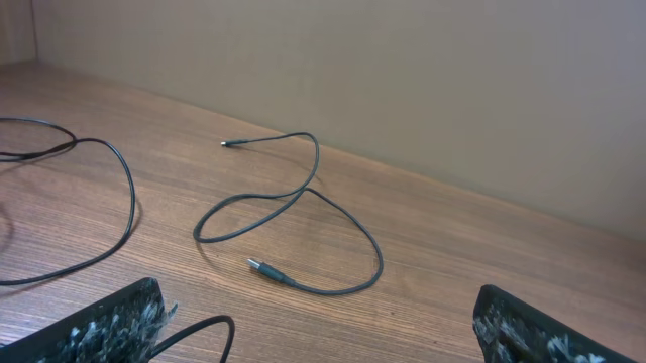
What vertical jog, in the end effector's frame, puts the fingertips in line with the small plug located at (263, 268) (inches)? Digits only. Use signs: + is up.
-5.6
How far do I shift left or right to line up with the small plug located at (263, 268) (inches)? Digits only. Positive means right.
-2.3
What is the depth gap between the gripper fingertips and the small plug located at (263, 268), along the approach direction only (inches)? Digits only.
7.0
